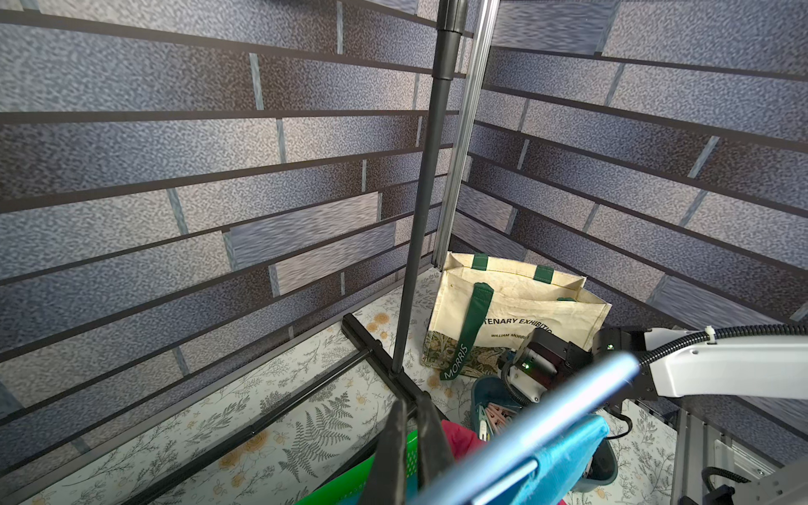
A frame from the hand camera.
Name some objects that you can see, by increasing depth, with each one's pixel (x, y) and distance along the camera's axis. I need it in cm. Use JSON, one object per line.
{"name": "black metal stand", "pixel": [451, 16], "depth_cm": 30.6}
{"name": "beige tote bag", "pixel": [485, 306], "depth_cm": 56.0}
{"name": "black metal stand", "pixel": [401, 384], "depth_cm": 58.2}

